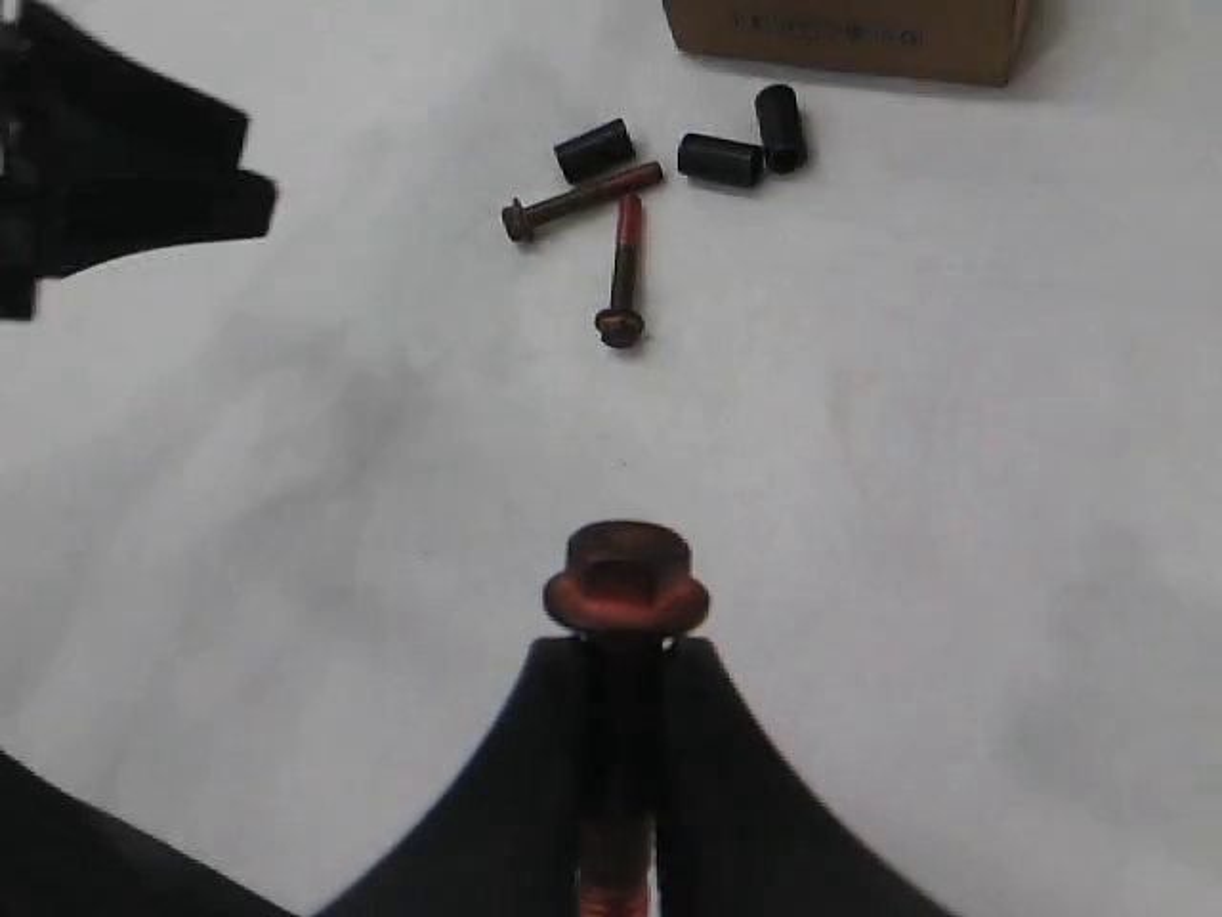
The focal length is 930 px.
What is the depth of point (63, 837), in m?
0.349
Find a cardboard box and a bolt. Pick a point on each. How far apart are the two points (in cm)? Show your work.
Cardboard box: at (930, 39), depth ≈ 35.5 cm
Bolt: at (520, 218), depth ≈ 38.8 cm
Offset across the image ≈ 17.0 cm
Depth offset = 38.8 - 35.5 = 3.3 cm
Straight-line distance = √(offset across the image² + depth offset²) = √(17.0² + 3.3²) = 17.3 cm
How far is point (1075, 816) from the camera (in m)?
0.266
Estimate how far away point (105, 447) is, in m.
0.423
